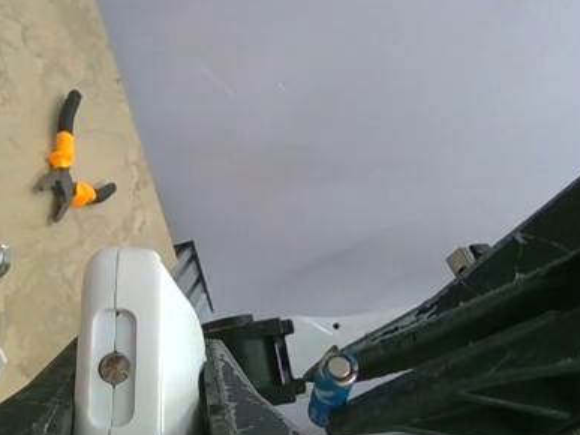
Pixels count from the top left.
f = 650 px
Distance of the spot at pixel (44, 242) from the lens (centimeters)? 47.0 centimeters
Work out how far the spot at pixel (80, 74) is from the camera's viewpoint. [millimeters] 617 millimeters
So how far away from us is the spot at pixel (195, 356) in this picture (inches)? 4.4 inches
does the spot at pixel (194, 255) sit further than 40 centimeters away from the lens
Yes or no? yes
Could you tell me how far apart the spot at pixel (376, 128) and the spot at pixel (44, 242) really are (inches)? 16.9 inches
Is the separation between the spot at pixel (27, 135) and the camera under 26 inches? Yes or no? yes
